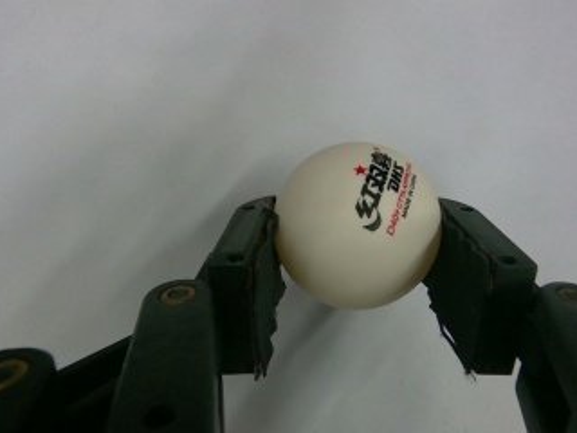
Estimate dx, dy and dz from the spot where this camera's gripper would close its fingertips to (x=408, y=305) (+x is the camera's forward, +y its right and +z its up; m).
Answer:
(0.023, 0.024, -0.024)

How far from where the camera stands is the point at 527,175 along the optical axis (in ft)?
0.462

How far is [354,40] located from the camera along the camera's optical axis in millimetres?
148

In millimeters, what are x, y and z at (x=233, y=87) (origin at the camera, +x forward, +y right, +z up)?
(146, -20, 47)

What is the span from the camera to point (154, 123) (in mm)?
144

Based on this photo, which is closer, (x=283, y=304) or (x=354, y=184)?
(x=354, y=184)

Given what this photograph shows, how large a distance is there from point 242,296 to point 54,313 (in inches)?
3.76

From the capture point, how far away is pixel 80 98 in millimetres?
145

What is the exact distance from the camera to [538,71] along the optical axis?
0.146 metres

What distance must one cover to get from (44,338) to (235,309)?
9.6 cm

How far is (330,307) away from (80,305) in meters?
0.085

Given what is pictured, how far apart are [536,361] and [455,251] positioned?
0.082 ft

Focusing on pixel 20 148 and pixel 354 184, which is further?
pixel 20 148

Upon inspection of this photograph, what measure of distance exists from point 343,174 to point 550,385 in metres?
0.047

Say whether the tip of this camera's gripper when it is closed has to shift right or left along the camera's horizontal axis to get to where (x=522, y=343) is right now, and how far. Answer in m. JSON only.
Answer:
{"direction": "right", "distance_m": 0.024}

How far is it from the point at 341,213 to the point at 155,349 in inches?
1.39

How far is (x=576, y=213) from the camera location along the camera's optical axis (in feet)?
0.456

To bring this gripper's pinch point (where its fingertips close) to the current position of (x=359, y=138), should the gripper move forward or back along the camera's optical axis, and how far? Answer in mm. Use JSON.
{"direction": "forward", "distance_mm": 31}

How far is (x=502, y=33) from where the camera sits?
0.485 feet

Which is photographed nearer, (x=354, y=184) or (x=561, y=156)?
(x=354, y=184)

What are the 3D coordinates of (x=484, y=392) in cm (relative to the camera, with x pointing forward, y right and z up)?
(13.2, 6.9, -6.2)

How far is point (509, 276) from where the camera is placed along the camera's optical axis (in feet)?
0.212

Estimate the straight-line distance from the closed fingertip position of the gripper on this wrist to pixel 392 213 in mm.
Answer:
47

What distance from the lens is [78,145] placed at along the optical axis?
5.64 inches

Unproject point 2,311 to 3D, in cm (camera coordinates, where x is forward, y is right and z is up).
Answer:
(13.6, -9.5, -3.1)
